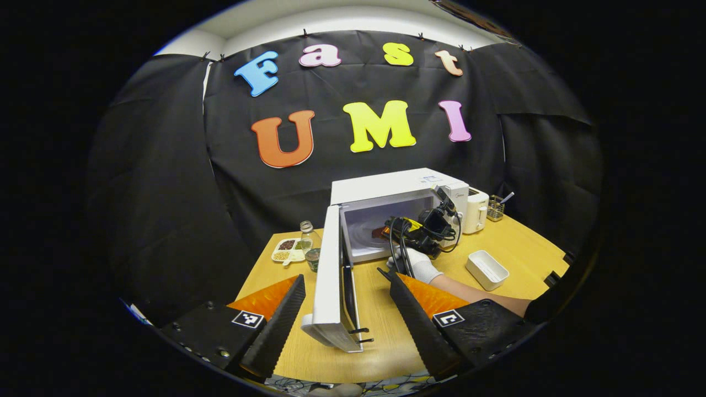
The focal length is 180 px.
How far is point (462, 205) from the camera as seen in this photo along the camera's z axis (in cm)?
44.4

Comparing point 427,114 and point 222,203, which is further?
point 427,114

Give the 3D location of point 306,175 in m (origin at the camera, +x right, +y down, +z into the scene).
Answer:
(-0.206, -0.136, 0.787)

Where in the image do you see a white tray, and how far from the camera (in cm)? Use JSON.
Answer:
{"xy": [486, 269], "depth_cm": 36.1}

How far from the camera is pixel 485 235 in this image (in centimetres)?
51.9

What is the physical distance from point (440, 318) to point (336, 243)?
21.2 centimetres

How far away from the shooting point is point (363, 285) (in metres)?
0.432

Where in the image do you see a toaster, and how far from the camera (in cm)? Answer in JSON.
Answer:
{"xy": [475, 209], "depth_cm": 50.4}

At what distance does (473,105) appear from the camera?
72.6 centimetres

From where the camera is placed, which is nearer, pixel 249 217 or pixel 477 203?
pixel 477 203

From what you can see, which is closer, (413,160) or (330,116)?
(330,116)

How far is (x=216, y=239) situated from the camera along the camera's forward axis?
2.048 feet

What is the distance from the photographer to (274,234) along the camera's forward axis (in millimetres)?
763

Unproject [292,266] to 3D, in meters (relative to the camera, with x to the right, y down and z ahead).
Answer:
(-0.199, 0.249, 0.530)

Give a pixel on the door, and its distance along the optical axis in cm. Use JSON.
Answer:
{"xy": [330, 275], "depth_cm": 19.0}

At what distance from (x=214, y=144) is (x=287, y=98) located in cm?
43.8

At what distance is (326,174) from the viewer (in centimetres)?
80.6

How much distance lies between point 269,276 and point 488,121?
4.650ft

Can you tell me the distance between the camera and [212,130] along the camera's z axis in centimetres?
59.9

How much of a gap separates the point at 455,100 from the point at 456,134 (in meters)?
0.260
